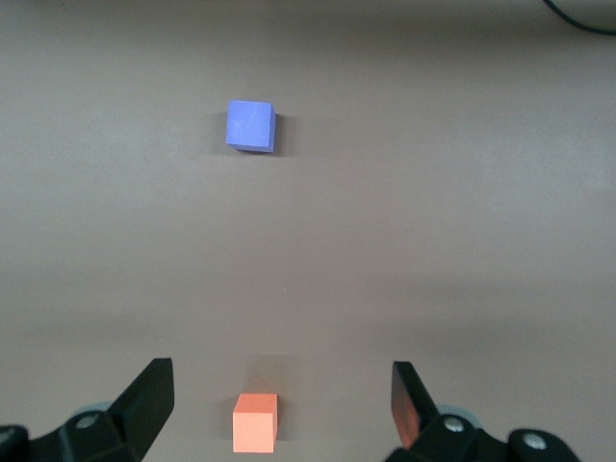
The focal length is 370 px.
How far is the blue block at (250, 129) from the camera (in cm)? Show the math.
True span ≈ 6.6 cm
Edge pixels: (249, 150), (252, 101)
Apparent span = √((252 - 249)² + (150 - 101)²) = 49 px
Distance from the camera = focal length · true span / apparent span = 370 · 6.6 / 49 = 49.8 cm
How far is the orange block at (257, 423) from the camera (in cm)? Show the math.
True span ≈ 6.4 cm
Edge pixels: (233, 423), (276, 423)
Apparent span = 276 - 233 = 43 px
Distance from the camera = focal length · true span / apparent span = 370 · 6.4 / 43 = 55.1 cm
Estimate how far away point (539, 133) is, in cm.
57.1
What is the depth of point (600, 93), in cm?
56.6
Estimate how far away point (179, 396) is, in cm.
61.2
